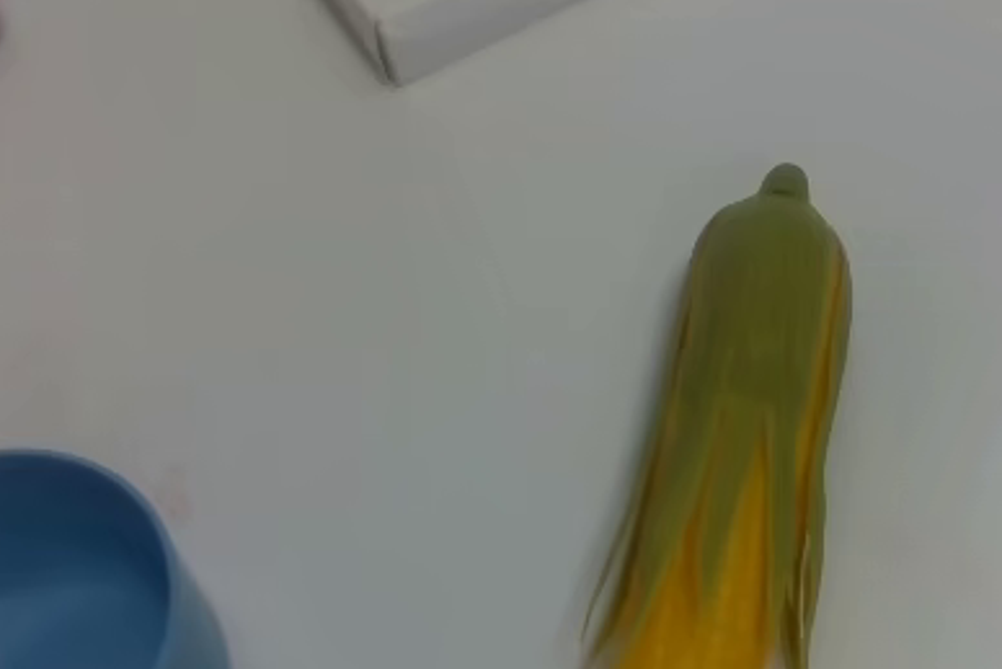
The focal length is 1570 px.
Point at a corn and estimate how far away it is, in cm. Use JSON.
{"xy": [719, 543], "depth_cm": 38.3}
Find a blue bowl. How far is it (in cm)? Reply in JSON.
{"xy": [40, 621], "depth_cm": 43.5}
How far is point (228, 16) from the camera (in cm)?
58.8
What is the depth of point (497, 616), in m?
0.428
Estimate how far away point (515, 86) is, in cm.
55.2
